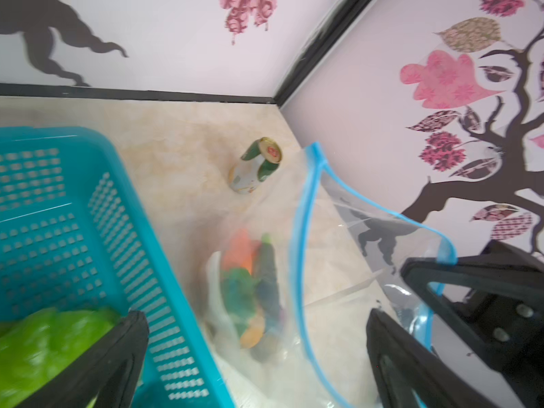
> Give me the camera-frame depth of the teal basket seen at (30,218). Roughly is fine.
It's roughly 25 centimeters from the lens.
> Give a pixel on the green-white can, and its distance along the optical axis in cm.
(256,166), 41 centimeters
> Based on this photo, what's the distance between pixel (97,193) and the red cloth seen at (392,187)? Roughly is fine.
I don't see a red cloth.
